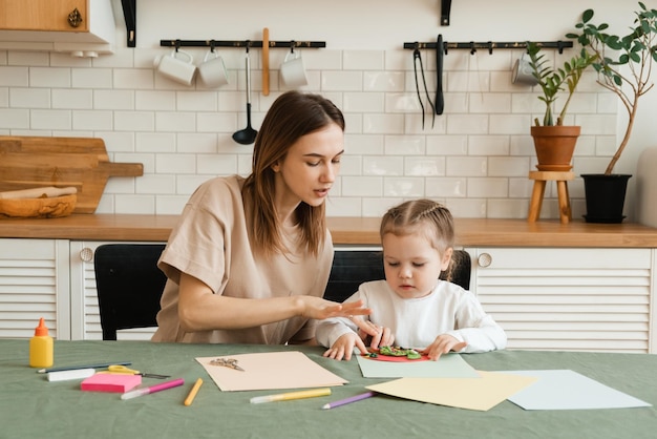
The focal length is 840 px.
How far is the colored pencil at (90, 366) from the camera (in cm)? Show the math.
Edges: (36, 372), (131, 363)
Real size across the view ≈ 18.0 cm
Size in pixels = sqrt((131 - 36)^2 + (372 - 363)^2) = 95 px
Distance from the camera = focal length * real size / size in pixels = 840 * 18.0 / 95 = 159.2 cm
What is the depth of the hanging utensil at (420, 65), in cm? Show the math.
Edges: (419, 49), (432, 126)
Real size across the view ≈ 35.5 cm
Size in pixels = sqrt((432 - 419)^2 + (126 - 49)^2) = 78 px
Distance from the camera = focal length * real size / size in pixels = 840 * 35.5 / 78 = 382.3 cm
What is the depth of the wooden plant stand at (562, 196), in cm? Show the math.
Edges: (563, 171), (563, 223)
Real size across the view ≈ 23.1 cm
Size in pixels = 223 - 171 = 52 px
Distance from the camera = focal length * real size / size in pixels = 840 * 23.1 / 52 = 373.2 cm
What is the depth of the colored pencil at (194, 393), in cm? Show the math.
Edges: (201, 378), (185, 406)
Real size across the view ≈ 5.4 cm
Size in pixels = sqrt((201 - 185)^2 + (406 - 378)^2) = 32 px
Distance from the camera = focal length * real size / size in pixels = 840 * 5.4 / 32 = 141.8 cm
